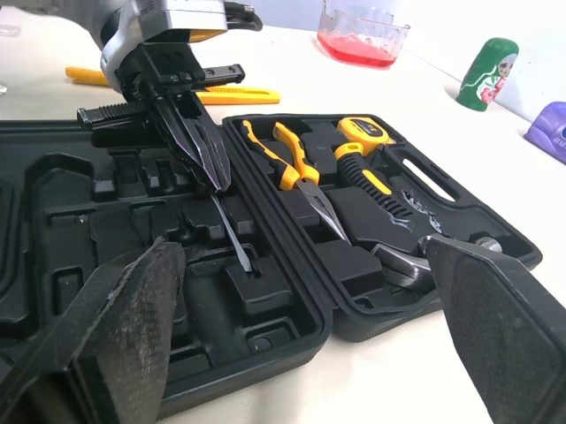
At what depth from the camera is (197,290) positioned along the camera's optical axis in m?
0.194

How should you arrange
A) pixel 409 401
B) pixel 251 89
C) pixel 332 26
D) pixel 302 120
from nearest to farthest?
pixel 409 401, pixel 302 120, pixel 251 89, pixel 332 26

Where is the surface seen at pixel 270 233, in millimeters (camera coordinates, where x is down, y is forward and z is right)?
(12, 218, -9)

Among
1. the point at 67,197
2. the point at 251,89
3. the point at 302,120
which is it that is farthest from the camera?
the point at 251,89

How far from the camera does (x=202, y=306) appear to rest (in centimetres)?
18.7

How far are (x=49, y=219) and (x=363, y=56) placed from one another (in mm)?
610

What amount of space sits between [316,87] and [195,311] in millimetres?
415

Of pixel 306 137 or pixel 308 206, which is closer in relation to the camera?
pixel 308 206

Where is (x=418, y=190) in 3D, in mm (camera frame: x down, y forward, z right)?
(-21, 294, 114)

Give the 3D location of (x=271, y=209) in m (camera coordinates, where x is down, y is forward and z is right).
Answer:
(-0.003, 0.233, -0.009)

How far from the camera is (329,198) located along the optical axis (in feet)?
0.865

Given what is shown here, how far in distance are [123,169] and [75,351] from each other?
0.723ft

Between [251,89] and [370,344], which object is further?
[251,89]

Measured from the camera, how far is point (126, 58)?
0.215 m

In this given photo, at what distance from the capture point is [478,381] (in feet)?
0.244

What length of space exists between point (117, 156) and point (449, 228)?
25.7 cm

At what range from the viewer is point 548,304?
61 millimetres

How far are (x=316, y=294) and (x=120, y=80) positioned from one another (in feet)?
0.616

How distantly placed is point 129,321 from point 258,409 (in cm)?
12.7

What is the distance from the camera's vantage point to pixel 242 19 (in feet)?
0.710

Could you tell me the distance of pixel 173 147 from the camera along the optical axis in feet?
0.731

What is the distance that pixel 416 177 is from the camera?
0.995 ft

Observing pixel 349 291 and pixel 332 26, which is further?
pixel 332 26
